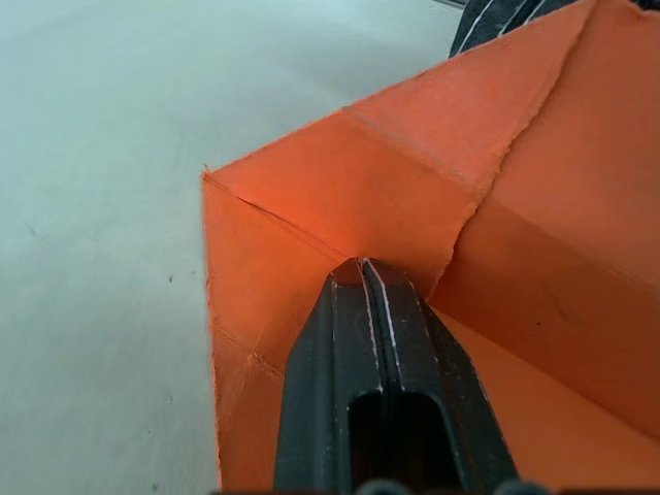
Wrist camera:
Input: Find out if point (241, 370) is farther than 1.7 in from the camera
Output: yes
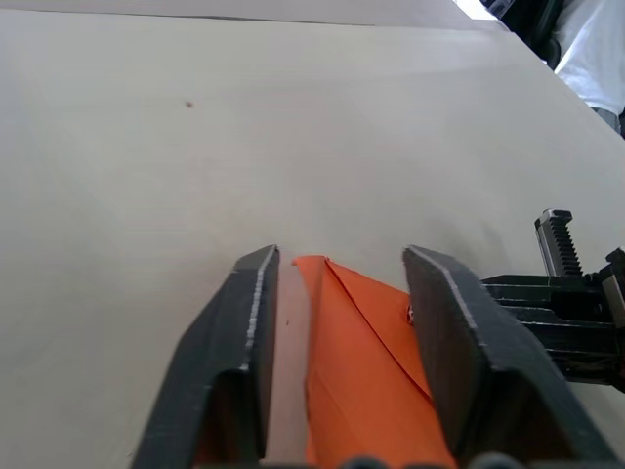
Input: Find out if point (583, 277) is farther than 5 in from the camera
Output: yes
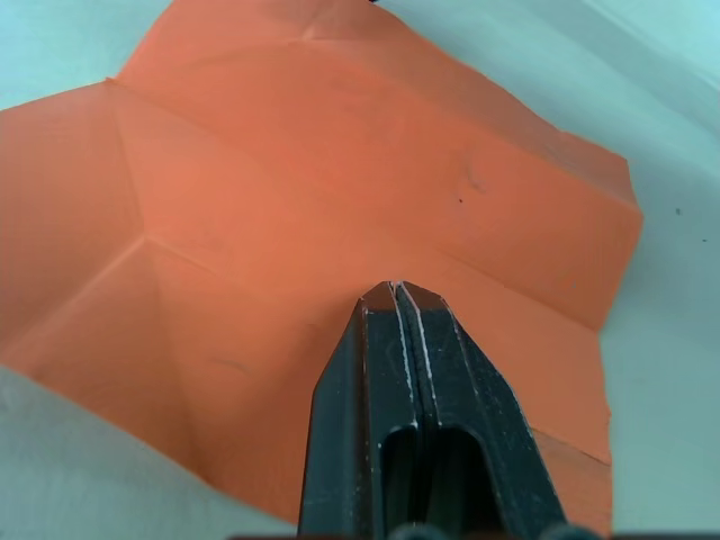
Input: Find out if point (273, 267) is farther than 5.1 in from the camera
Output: no
